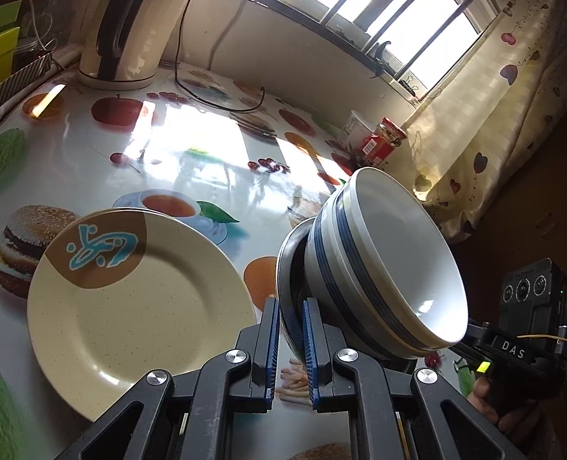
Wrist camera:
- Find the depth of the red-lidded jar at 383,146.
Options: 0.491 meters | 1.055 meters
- 0.491 meters
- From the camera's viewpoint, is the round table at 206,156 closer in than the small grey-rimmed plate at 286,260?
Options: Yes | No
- No
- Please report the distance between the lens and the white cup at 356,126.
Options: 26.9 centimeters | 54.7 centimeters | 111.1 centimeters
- 54.7 centimeters
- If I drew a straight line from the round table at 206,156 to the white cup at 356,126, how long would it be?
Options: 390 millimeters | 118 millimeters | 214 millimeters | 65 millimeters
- 390 millimeters
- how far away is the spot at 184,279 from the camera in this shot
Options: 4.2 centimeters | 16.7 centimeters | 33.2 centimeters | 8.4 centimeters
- 16.7 centimeters
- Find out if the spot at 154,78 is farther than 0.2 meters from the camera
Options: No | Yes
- Yes
